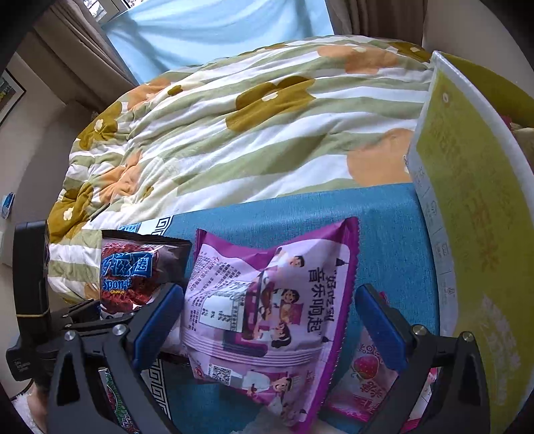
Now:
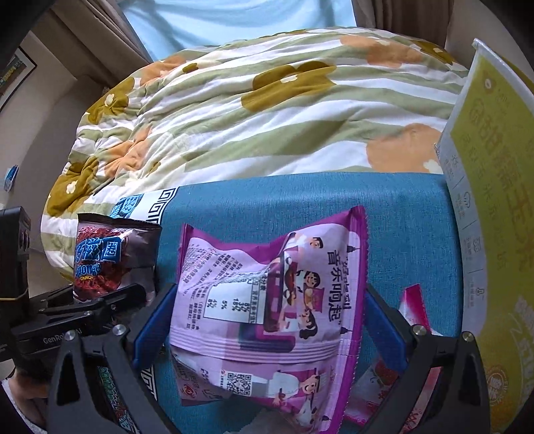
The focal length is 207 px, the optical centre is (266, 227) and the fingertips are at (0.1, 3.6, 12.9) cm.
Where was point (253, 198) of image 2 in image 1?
[240, 224]
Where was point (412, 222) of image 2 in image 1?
[383, 233]
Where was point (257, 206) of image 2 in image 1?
[244, 232]
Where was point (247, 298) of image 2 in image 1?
[229, 311]
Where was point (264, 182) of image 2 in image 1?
[249, 208]
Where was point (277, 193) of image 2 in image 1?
[260, 218]
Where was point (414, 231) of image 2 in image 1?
[385, 241]
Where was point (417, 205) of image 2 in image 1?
[388, 217]
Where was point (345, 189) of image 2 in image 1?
[320, 210]
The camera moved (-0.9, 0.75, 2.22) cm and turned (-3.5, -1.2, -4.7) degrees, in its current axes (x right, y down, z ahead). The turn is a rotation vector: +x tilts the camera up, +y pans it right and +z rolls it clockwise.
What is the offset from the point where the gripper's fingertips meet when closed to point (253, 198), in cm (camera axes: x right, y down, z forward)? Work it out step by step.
In image 1: (240, 224)
Lens distortion: too large to triangulate
Estimated depth ≈ 16.4 cm
Right of the camera = (x − centre x) × depth / focal length = (253 − 266) × 16.4 / 207 = -1.0 cm
Down from the camera = (y − centre y) × depth / focal length = (198 − 227) × 16.4 / 207 = -2.3 cm
From the fingertips = (right, down, depth) − fingertips = (-1.0, -2.3, 16.4) − (0.1, 3.6, 12.9) = (-1.1, -5.9, 3.5) cm
If I closed now, would that point be between the fingertips? no
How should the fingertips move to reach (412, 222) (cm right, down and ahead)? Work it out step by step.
In image 1: (383, 233)
Lens distortion: too large to triangulate
Estimated depth ≈ 12.2 cm
Right of the camera ≈ 10.5 cm
Down from the camera ≈ -0.3 cm
From the fingertips = (right, down, depth) − fingertips = (10.5, -0.3, 12.2) − (0.1, 3.6, 12.9) = (10.4, -3.9, -0.7) cm
If I closed now, would that point be between the fingertips? no
